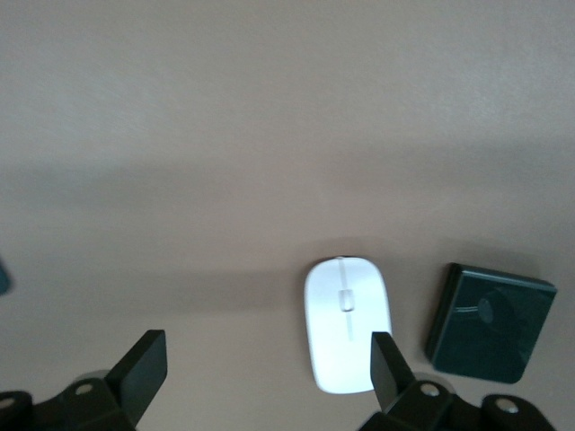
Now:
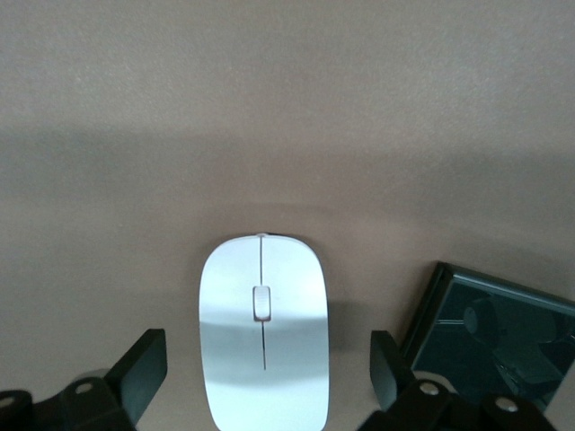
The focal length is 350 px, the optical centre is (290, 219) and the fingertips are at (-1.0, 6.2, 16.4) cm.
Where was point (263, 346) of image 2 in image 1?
[349, 327]
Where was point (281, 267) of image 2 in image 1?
[356, 277]
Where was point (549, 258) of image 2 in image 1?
[524, 253]
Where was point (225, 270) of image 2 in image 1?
[320, 282]
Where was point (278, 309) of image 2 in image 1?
[356, 303]
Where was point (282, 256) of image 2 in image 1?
[356, 270]
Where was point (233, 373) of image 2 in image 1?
[331, 346]
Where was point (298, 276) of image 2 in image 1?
[367, 282]
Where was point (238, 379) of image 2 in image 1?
[335, 349]
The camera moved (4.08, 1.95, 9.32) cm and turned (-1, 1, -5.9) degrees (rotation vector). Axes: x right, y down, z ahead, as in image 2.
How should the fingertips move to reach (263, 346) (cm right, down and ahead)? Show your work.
Match in image 1: (349, 327)
Lens distortion: small
Without the rotation = (349, 327) rotated by (1, -1, 5.9) degrees = (331, 325)
Parallax in x = 331 − 263 = 68 px
Pixels from centre = 331 − 290 = 41 px
Depth = (focal length × move right − pixels from centre × move ahead) ÷ parallax = (350 × 4.08 − 41 × 9.32) ÷ 68 = (1428 − 382.12) ÷ 68 = 1045.88 ÷ 68 = 15.4 cm
Right of the camera = (x − centre x) × depth ÷ focal length = (263 − 290) × 15.4 ÷ 350 = -1.2 cm
Down from the camera = (y − centre y) × depth ÷ focal length = (346 − 219) × 15.4 ÷ 350 = 5.6 cm
From the fingertips = (right, down, depth) − fingertips = (-1.2, 5.6, 15.4) − (-1.0, 6.2, 16.4) = (-0.2, -0.6, -1.0) cm
Between the fingers? yes
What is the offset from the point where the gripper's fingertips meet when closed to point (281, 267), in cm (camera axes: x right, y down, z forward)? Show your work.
Match in image 1: (356, 277)
Lens distortion: small
Without the rotation = (356, 277) rotated by (1, -1, 5.9) degrees = (344, 277)
Parallax in x = 344 − 281 = 63 px
Pixels from centre = 344 − 290 = 54 px
Depth = (focal length × move right − pixels from centre × move ahead) ÷ parallax = (350 × 4.08 − 54 × 9.32) ÷ 63 = (1428 − 503.28) ÷ 63 = 924.72 ÷ 63 = 14.7 cm
Right of the camera = (x − centre x) × depth ÷ focal length = (281 − 290) × 14.7 ÷ 350 = -0.4 cm
Down from the camera = (y − centre y) × depth ÷ focal length = (267 − 219) × 14.7 ÷ 350 = 2.0 cm
From the fingertips = (right, down, depth) − fingertips = (-0.4, 2.0, 14.7) − (-1.0, 6.2, 16.4) = (0.6, -4.2, -1.7) cm
Between the fingers? no
